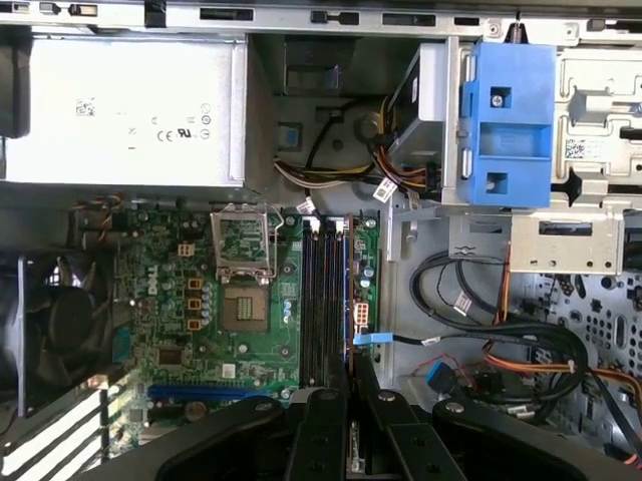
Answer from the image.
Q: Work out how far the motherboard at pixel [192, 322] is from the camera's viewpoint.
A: ~35.4 centimeters.
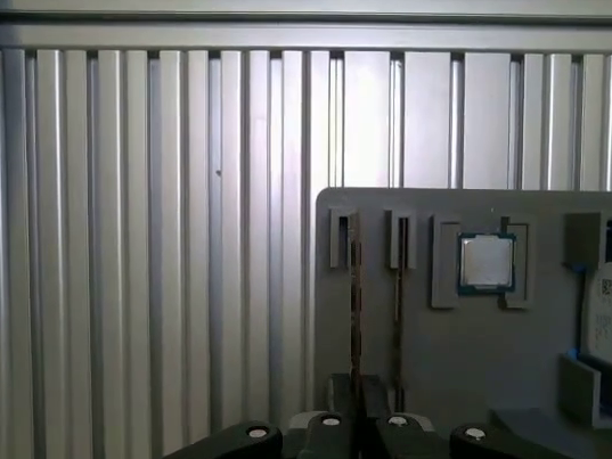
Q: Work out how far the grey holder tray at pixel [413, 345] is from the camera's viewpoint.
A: ~28.5 centimeters.
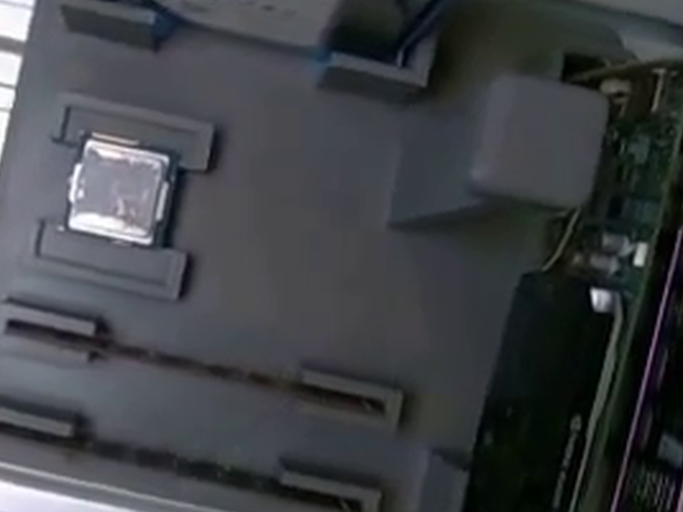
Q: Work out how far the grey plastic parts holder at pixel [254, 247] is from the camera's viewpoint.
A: ~36.9 centimeters.
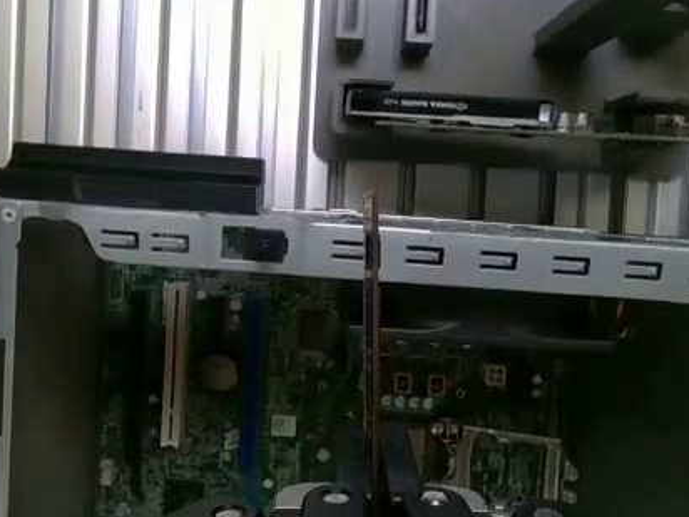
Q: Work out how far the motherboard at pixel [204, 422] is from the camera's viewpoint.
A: ~35.9 centimeters.
